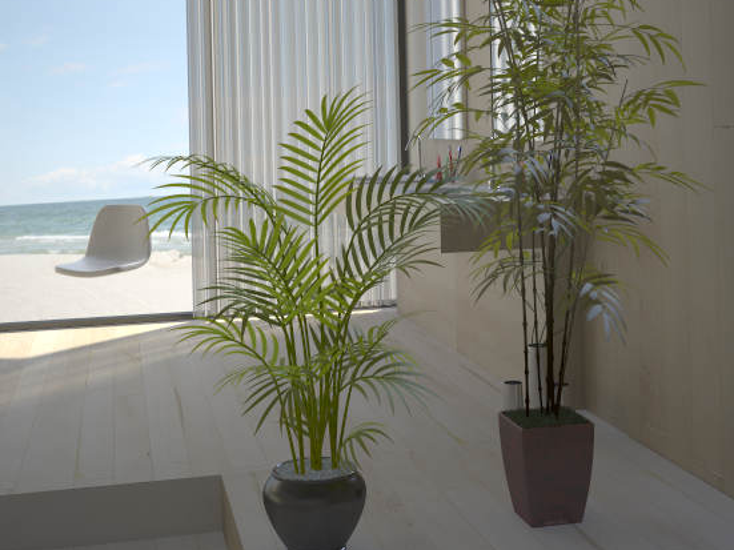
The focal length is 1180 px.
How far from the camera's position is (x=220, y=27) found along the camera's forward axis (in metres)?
6.38

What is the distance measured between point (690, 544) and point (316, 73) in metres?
4.08

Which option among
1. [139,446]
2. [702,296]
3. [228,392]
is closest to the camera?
[702,296]

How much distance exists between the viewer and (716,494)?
3.40 meters

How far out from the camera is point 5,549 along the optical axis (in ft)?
11.9

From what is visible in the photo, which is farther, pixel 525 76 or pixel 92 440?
pixel 92 440

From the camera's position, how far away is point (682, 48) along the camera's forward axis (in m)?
3.43

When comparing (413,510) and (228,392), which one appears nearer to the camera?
(413,510)

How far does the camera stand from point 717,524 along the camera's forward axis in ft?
10.4

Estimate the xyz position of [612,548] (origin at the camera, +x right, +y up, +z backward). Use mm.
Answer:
(609, -670, -3025)

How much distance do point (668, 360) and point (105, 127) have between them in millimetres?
13713

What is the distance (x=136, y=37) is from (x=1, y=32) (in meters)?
1.79

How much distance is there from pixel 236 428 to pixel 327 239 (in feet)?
8.23

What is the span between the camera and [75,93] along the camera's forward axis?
1627 centimetres

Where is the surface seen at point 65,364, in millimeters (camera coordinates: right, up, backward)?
(-1374, -398, -5546)

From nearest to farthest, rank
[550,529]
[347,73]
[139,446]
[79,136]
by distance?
[550,529], [139,446], [347,73], [79,136]

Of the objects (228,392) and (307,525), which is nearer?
(307,525)

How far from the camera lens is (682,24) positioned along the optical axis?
341 cm

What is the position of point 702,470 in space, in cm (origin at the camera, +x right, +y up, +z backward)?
(98, -57, -353)

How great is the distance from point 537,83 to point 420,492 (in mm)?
1278

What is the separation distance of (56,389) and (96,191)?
11.8m

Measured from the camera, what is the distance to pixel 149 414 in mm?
4541

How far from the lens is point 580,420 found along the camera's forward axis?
3205mm
